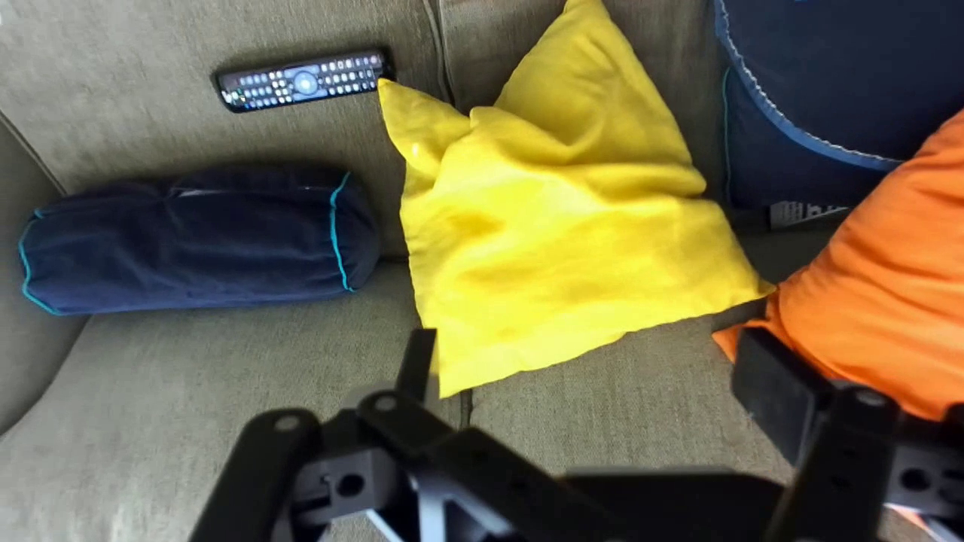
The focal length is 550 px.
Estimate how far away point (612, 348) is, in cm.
69.4
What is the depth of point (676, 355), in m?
0.679
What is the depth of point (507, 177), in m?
0.527
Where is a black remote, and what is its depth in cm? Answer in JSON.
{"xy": [301, 80], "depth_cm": 65.9}
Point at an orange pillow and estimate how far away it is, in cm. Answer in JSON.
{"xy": [889, 287], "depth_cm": 49.8}
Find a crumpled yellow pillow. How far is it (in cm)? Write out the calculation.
Position in the image: (557, 226)
Endpoints: (404, 233), (685, 143)
Size in pixels = sqrt((685 - 404)**2 + (233 - 143)**2) = 295 px
Physical size ~ 32.7 cm
Distance from the camera = focal length * physical size / size in pixels = 550 * 32.7 / 295 = 61.0 cm
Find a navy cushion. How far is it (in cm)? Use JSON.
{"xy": [843, 83], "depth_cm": 50.4}
